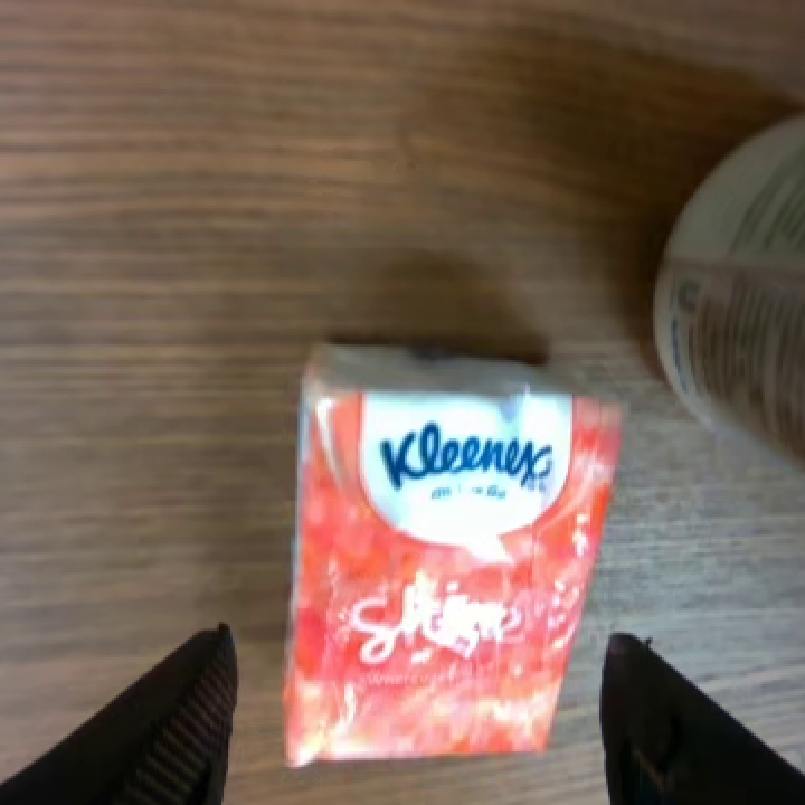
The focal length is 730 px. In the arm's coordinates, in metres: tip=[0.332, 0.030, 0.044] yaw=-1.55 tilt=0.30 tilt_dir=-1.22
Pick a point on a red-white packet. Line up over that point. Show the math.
Red-white packet: pixel (457, 448)
Where the gripper would land: (378, 575)
Error right in the image ~ 0.013 m
Error up in the image ~ 0.021 m
Image right, in the arm's axes = (cos(yaw), sin(yaw)) = (cos(-1.55), sin(-1.55)) = (0.021, -1.000)
Image up, in the arm's axes = (-sin(yaw), cos(yaw)) = (1.000, 0.021)
Move = error right * image right + error up * image up = 0.013 * (0.021, -1.000) + 0.021 * (1.000, 0.021) = (0.021, -0.013) m
Target = tip + move = (0.332, 0.030) + (0.021, -0.013) = (0.353, 0.017) m
Distance to move = sqrt(0.021**2 + (-0.013)**2) = 0.025 m
Lined up before the move (within 0.02 m)? 0.025 >= 0.02, so no
